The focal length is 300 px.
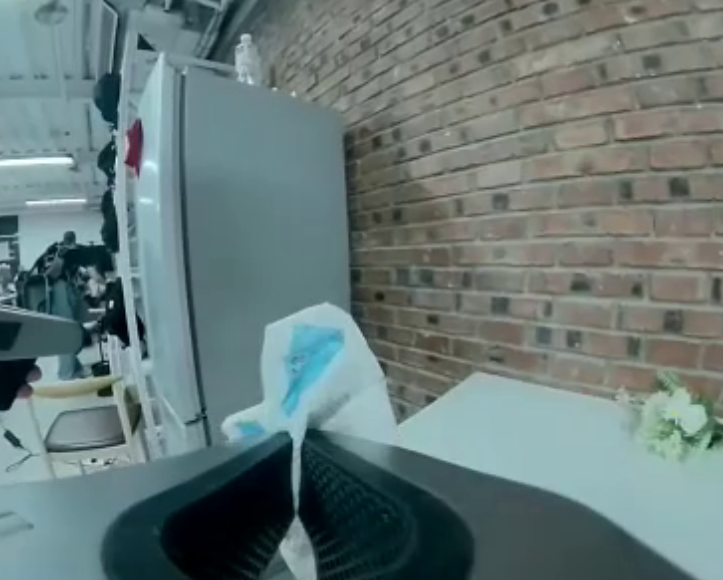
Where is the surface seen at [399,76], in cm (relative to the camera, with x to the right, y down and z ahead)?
(13.1, -61.4, 77.8)

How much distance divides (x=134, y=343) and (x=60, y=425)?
55.4 cm

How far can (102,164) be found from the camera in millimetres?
1231

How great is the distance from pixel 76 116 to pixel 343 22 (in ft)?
11.346

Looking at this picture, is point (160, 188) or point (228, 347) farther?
point (228, 347)

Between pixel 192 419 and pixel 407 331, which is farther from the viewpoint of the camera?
pixel 407 331

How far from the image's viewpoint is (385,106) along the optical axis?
2.724 ft

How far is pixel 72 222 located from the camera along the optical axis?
3.161 metres

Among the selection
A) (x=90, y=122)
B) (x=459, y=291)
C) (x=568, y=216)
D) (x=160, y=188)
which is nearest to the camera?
(x=160, y=188)

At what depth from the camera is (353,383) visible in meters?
0.106

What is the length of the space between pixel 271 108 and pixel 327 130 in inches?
7.57

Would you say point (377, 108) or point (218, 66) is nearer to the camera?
point (377, 108)

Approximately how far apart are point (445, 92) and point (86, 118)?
3.908m

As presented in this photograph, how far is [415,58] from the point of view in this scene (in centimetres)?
73.0

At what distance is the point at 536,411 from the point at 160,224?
2.746 feet

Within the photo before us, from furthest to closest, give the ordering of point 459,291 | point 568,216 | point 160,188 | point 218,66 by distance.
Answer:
point 218,66 → point 459,291 → point 568,216 → point 160,188

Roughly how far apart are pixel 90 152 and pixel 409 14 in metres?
4.395

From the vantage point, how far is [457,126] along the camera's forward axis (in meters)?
0.699

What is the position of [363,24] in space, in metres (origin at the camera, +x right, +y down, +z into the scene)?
(0.044, -0.880, 0.820)

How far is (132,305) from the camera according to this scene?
87.6 centimetres

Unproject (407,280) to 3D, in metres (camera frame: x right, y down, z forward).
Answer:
(0.131, -0.028, 0.867)

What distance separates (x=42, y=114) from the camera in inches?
70.52

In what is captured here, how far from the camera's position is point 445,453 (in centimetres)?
44.3
